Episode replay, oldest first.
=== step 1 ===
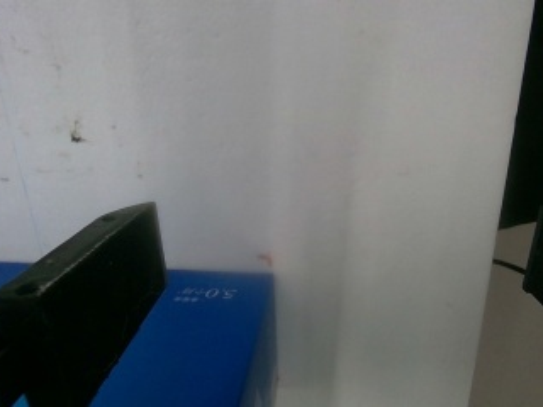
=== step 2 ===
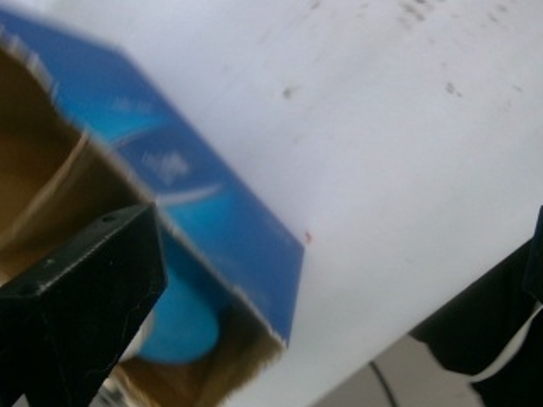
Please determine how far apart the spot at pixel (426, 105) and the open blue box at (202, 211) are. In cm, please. 21.8 centimetres
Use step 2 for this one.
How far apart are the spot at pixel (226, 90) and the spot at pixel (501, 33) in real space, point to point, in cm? 24.3 centimetres
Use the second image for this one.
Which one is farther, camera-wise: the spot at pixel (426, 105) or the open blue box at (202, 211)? The spot at pixel (426, 105)
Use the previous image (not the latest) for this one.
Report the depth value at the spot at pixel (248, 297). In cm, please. 21.7 centimetres
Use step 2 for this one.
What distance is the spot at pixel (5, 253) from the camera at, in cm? 22.1 centimetres
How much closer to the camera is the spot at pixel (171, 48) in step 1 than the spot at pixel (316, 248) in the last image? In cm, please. 15.1 centimetres
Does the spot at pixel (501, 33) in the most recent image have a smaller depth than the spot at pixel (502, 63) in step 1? Nope
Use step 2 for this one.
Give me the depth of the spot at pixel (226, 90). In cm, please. 33.6 centimetres
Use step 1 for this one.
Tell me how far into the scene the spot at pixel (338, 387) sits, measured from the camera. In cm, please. 26.8 centimetres
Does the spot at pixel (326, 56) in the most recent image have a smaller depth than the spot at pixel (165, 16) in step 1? Nope
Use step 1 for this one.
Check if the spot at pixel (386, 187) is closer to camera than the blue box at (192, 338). Nope
